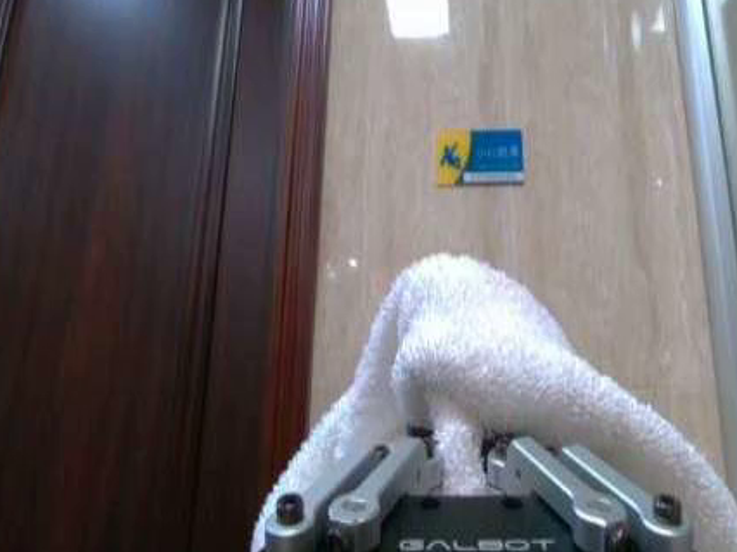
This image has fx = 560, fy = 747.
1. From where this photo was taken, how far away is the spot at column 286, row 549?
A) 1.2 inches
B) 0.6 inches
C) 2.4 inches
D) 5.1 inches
D
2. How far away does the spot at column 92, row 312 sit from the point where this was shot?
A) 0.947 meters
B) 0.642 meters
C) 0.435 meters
A
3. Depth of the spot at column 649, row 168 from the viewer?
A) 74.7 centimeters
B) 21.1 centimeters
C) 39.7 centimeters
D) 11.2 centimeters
A
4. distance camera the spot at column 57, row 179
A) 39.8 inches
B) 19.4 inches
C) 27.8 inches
A
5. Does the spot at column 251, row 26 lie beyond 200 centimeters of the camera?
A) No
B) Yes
A
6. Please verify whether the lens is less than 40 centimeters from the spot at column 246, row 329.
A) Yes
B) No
B
